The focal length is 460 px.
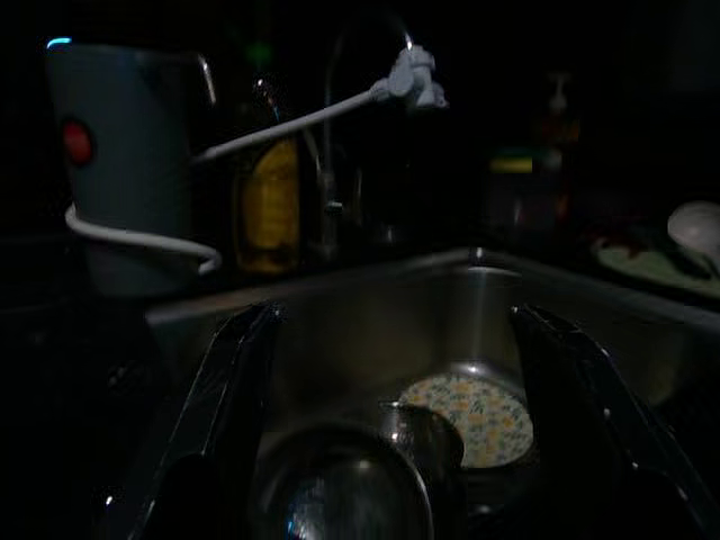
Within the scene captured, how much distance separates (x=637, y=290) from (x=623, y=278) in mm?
22

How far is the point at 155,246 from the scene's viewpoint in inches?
17.32

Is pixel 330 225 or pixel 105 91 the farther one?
pixel 330 225

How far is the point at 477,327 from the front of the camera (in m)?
0.69

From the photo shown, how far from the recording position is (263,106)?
20.02 inches

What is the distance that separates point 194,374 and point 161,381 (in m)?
0.28

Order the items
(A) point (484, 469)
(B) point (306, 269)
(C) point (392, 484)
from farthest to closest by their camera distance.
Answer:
(B) point (306, 269)
(A) point (484, 469)
(C) point (392, 484)

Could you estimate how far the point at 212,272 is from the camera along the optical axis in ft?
1.75

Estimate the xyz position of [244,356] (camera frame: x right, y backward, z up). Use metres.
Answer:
(-0.021, -0.081, -0.016)

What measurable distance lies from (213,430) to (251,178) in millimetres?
518

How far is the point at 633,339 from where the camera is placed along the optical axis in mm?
543

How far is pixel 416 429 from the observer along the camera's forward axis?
520 mm

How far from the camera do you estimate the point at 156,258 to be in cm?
46.1

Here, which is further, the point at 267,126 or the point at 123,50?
the point at 267,126

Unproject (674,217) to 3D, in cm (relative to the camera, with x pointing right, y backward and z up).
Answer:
(46.7, -68.2, 7.2)

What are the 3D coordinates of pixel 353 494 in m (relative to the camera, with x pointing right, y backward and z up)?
(-0.008, -0.384, -0.193)

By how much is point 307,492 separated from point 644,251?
0.56 metres

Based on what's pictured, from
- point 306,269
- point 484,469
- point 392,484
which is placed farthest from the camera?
point 306,269

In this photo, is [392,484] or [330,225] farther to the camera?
[330,225]

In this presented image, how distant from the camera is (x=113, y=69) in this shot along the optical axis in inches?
15.80

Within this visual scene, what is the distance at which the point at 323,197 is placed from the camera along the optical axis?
613 mm

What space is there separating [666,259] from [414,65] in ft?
1.45

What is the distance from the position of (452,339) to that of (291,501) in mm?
372
